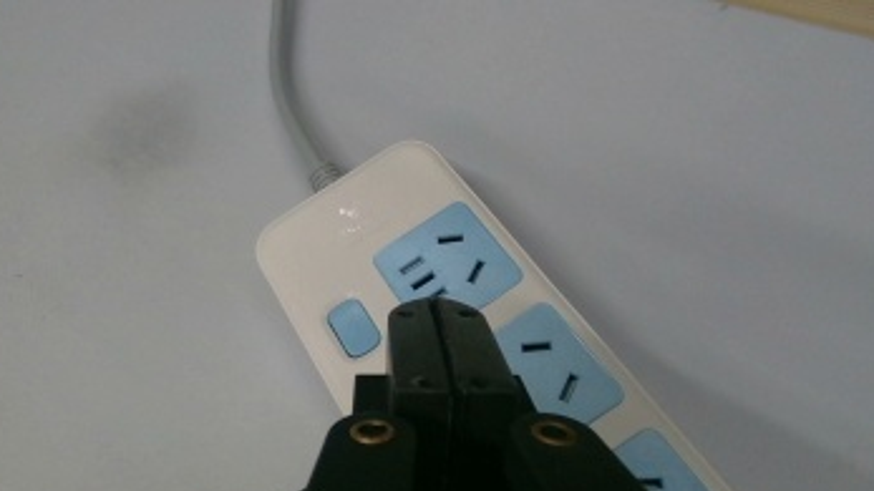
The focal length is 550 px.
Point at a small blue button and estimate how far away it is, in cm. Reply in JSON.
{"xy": [348, 328], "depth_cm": 16.4}
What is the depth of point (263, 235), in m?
0.184
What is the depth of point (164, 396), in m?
0.200
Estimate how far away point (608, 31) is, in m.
0.219
